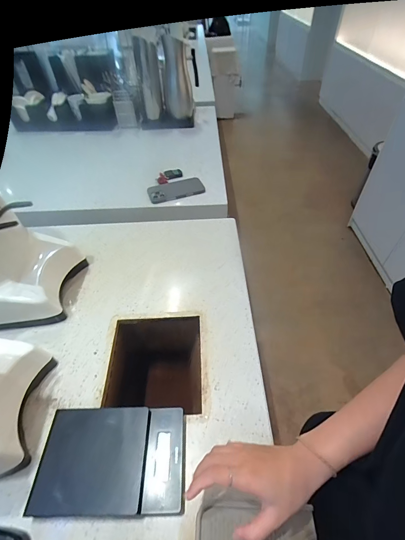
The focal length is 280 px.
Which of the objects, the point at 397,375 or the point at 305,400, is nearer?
the point at 397,375

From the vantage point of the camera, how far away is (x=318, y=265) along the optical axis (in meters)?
1.671

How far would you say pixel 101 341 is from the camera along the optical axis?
51.6 cm

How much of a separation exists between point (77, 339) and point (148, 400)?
245 millimetres

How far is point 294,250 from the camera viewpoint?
1814mm

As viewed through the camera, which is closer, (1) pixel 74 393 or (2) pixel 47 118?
(1) pixel 74 393

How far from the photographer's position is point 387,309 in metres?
1.470

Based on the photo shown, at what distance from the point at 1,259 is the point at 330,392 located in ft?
4.266

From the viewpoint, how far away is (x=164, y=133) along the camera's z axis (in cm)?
106.6

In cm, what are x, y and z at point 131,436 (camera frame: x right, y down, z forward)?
(-9.8, 23.0, 38.8)

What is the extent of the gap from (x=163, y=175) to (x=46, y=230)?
370 millimetres

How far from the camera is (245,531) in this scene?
287 millimetres

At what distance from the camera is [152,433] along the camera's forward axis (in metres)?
0.393

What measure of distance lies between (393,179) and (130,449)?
5.060 feet

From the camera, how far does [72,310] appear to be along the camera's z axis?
0.563 meters

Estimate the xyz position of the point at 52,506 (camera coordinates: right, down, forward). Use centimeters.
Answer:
(-18.2, 28.5, 33.9)

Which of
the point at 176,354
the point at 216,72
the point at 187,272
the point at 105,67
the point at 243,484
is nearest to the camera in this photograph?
the point at 243,484

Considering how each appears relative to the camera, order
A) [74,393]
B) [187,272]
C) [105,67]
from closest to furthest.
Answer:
[74,393] → [187,272] → [105,67]

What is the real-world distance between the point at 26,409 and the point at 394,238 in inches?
67.79

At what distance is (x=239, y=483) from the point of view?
0.291 metres

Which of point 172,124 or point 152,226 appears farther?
point 172,124

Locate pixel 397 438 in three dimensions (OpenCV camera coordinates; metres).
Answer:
(0.215, 0.185, 0.310)

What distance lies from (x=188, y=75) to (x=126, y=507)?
4.053ft
